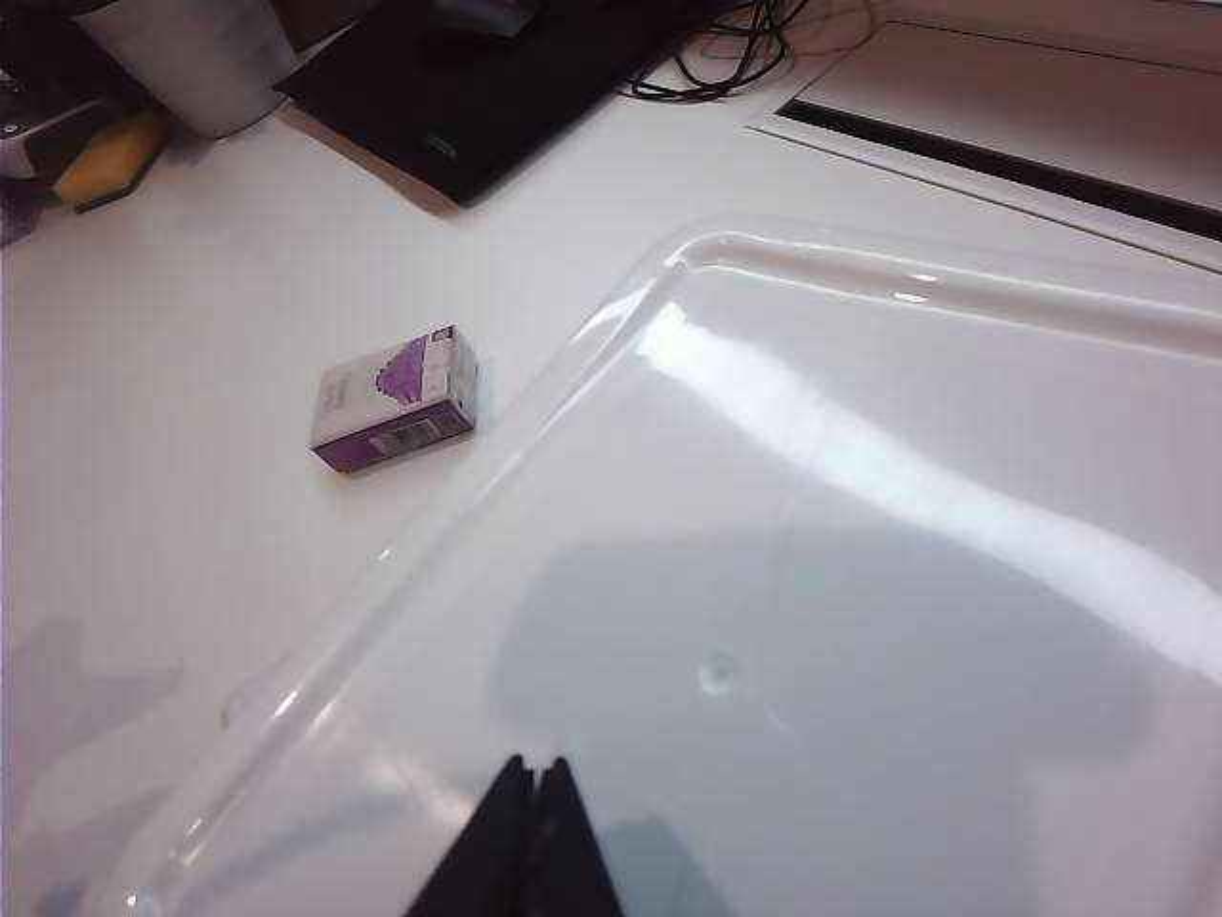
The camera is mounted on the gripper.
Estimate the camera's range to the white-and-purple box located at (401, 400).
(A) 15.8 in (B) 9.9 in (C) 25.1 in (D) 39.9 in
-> (A)
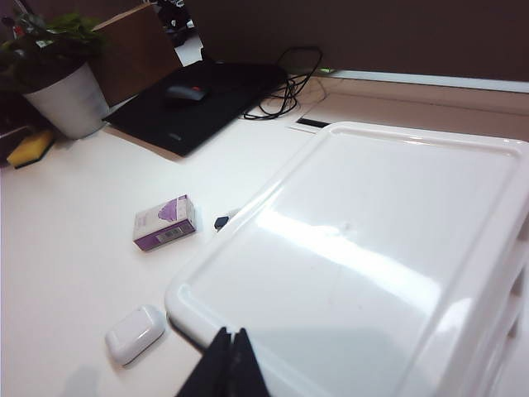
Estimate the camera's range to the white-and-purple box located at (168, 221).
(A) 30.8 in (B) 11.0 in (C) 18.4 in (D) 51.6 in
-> (C)
